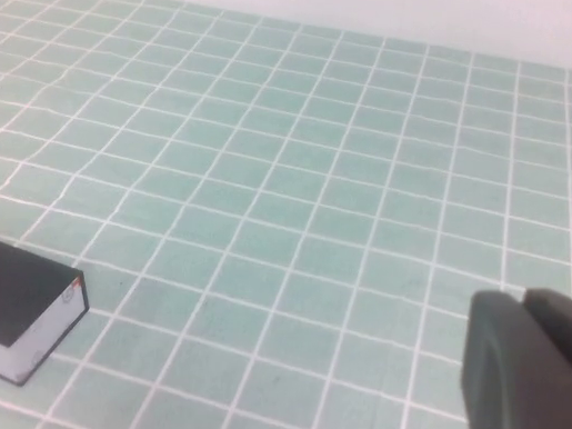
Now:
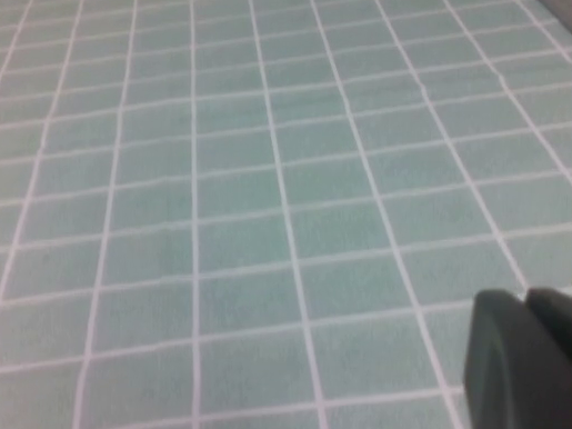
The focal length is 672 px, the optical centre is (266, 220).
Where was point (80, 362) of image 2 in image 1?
out of view
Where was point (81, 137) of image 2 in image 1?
[329, 263]
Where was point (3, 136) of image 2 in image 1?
[266, 232]
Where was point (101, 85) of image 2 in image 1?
[356, 212]
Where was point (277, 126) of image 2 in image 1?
hidden
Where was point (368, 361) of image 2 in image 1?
out of view
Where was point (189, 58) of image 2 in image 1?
[440, 214]
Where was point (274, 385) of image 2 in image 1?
out of view
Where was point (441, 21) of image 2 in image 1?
out of view
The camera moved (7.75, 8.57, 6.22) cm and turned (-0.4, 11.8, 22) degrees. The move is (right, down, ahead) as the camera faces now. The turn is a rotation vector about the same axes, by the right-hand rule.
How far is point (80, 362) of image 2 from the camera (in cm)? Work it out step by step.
Same point in image 1: out of view, so can't triangulate
Depth ~ 31.0 cm
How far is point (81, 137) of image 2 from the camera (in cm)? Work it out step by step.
Same point in image 1: (329, 263)
Lens distortion: small
Without the rotation = (329, 263) rotated by (0.4, -11.8, -22) degrees = (204, 258)
Parallax in x = 204 - 81 = 123 px
Pixels from centre = 204 - 266 = -62 px
Depth = (focal length * move right - pixels from centre * move ahead) / parallax = (672 * 7.75 - (-62) * 6.22) / 123 = (5208 - (-385.64)) / 123 = 5593.64 / 123 = 45.5 cm
